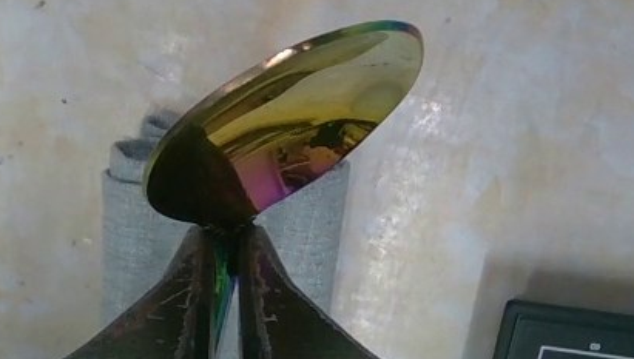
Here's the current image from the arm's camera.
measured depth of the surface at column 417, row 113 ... 239 mm.
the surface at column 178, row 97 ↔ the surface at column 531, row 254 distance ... 142 mm.
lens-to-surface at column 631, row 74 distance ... 238 mm.
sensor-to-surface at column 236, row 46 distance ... 231 mm.
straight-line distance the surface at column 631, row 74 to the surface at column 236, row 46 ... 136 mm.
